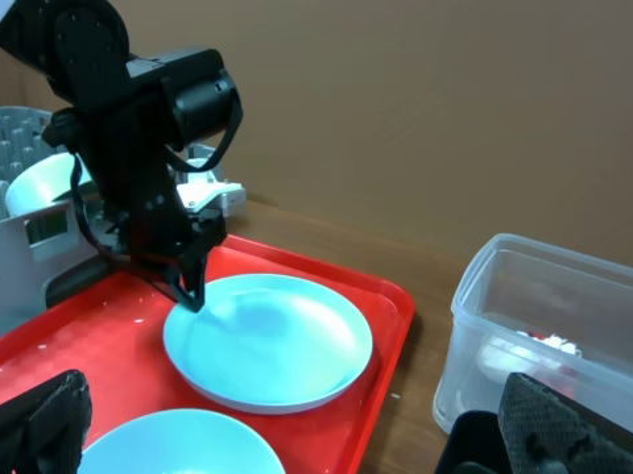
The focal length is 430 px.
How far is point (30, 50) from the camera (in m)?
0.241
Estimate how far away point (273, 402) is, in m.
0.326
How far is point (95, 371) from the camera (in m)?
0.344
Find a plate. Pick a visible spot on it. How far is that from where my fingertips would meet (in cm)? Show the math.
Where the fingertips would meet: at (294, 392), depth ~ 9.5 cm
Plate: at (271, 350), depth ~ 38.2 cm
Forward = object depth - fingertip depth = 38.2 - 9.5 = 28.7 cm
Right of the fingertips ~ -2.1 cm
Down from the fingertips ~ 6.8 cm
Straight-line distance = sqrt(forward**2 + right**2 + down**2) = sqrt(28.7**2 + (-2.1)**2 + 6.8**2) = 29.6 cm
